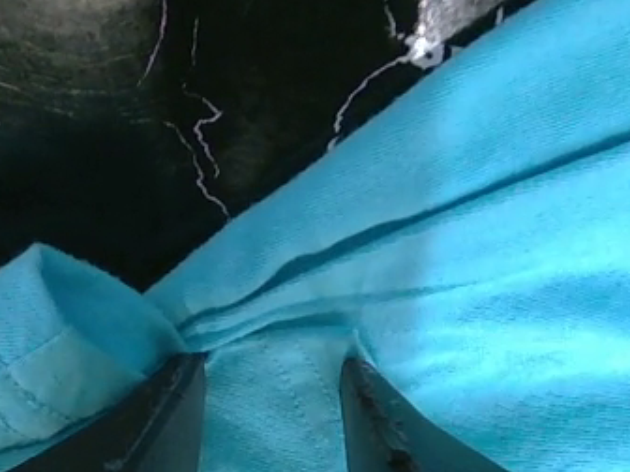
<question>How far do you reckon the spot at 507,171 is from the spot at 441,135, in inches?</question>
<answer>0.5 in</answer>
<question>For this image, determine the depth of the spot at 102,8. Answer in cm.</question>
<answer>11.1 cm</answer>
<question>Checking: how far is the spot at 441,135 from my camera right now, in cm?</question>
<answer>11.9 cm</answer>
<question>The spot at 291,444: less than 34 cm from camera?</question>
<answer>Yes</answer>
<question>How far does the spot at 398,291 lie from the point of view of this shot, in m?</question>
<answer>0.137 m</answer>
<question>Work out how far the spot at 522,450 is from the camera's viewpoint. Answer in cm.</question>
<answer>15.3 cm</answer>
